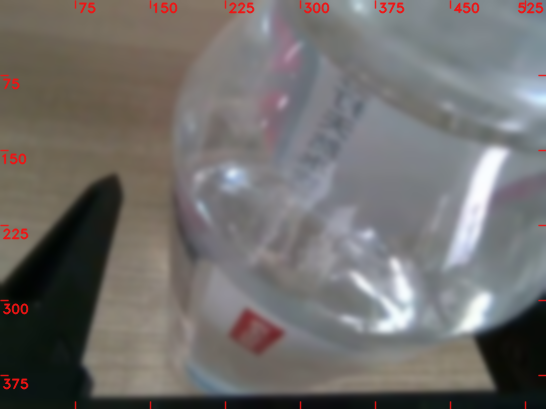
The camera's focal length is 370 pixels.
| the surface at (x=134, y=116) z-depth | 24.8 cm |
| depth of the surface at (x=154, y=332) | 18.1 cm |
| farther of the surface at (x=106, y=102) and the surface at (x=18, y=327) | The surface at (x=106, y=102) |
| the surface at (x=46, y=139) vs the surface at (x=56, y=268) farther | The surface at (x=46, y=139) |
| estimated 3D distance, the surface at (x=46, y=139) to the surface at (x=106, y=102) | 4.9 cm |
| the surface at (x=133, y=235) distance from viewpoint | 20.4 cm |
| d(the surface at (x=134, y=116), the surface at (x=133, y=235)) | 9.2 cm |
